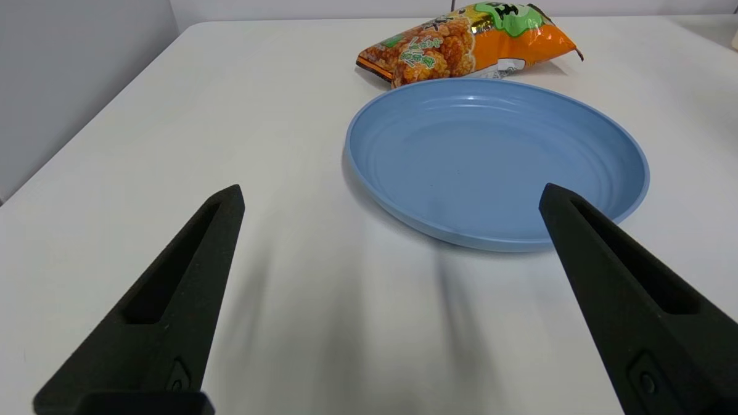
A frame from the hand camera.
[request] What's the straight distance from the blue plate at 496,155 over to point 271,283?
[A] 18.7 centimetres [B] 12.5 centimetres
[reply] [A] 18.7 centimetres
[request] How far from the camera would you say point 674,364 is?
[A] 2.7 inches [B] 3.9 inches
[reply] [A] 2.7 inches
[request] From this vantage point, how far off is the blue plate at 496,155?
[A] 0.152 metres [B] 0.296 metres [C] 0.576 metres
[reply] [B] 0.296 metres
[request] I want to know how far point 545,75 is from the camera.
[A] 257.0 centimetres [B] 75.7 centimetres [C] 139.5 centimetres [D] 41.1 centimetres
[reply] [D] 41.1 centimetres
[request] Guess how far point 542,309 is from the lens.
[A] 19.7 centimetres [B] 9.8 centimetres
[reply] [A] 19.7 centimetres
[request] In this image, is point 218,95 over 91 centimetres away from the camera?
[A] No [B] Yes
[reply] [A] No
